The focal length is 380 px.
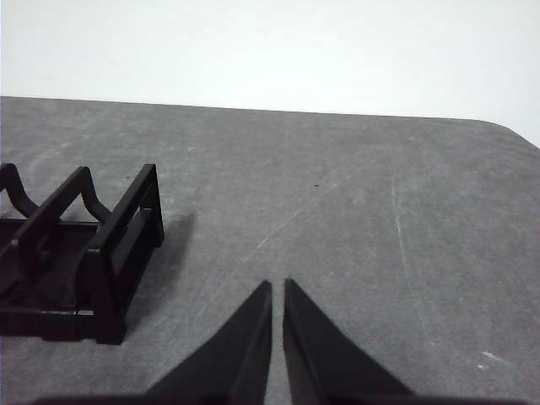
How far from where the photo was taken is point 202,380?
0.070 metres

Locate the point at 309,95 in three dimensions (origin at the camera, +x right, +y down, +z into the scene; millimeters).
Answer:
(60, -194, 697)

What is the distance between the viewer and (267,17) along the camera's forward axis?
0.633 m

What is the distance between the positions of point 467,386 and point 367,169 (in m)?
0.314

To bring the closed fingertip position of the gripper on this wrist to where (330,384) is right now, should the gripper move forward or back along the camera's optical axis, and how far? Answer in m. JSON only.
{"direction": "back", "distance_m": 0.055}

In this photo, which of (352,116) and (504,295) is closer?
(504,295)

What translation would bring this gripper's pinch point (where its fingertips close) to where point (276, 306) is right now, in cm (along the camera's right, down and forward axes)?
(-0.1, 5.1, 16.6)

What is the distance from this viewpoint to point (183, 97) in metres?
0.697

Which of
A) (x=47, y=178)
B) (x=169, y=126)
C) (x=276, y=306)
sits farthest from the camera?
(x=169, y=126)

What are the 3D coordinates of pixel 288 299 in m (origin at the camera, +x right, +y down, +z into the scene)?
(0.003, 0.027, 0.105)

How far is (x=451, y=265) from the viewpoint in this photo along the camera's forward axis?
1.132 ft

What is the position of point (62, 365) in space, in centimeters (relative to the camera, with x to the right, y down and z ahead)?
(-13.4, 10.3, 23.8)

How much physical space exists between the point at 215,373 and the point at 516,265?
0.362 metres

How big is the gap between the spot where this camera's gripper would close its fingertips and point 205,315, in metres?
0.173

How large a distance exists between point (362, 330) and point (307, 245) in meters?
0.103

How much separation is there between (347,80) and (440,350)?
0.529 m

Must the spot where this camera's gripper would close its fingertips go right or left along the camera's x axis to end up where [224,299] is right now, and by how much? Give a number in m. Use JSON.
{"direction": "left", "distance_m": 0.041}

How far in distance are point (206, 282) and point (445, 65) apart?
23.32 inches

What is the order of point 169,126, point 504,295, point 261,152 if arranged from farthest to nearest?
point 169,126 > point 261,152 > point 504,295

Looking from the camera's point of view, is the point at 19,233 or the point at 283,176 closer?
the point at 19,233

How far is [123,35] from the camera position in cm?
64.5

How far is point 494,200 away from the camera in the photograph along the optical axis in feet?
1.493

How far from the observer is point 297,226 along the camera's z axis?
15.16 inches

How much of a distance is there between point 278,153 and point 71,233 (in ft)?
0.952

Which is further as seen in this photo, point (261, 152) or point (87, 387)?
point (261, 152)

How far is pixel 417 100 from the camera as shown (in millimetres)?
704

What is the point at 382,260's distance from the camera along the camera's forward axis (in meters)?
0.346
